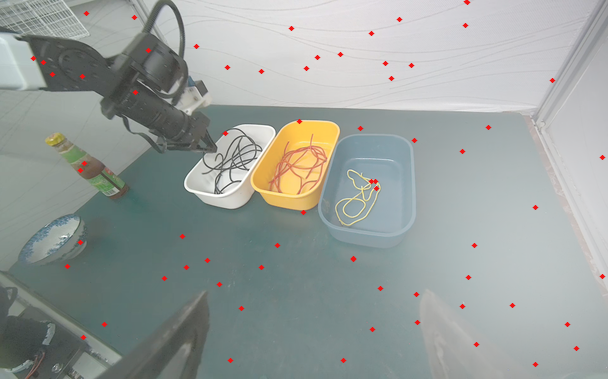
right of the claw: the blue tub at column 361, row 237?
yes
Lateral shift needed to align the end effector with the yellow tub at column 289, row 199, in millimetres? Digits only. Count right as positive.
-46
